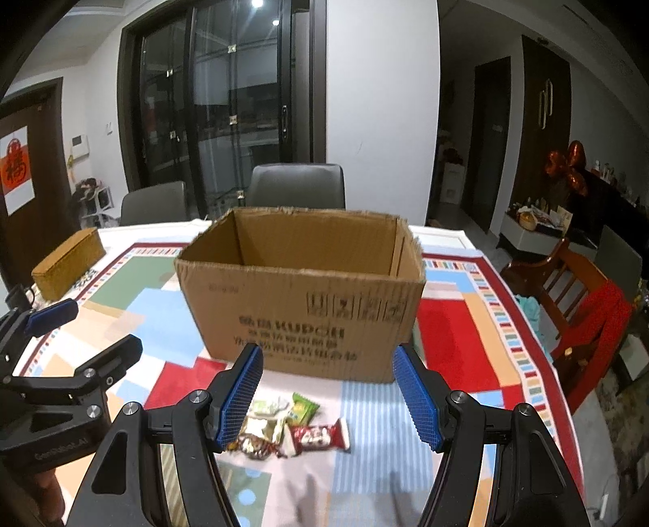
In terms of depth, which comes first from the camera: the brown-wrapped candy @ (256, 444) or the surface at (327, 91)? brown-wrapped candy @ (256, 444)
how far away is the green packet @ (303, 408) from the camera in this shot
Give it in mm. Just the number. 228
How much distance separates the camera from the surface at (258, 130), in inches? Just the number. 49.1
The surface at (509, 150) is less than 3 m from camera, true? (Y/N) Y
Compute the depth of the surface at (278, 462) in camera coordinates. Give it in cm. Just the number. 19.0
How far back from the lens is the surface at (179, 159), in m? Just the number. 1.395
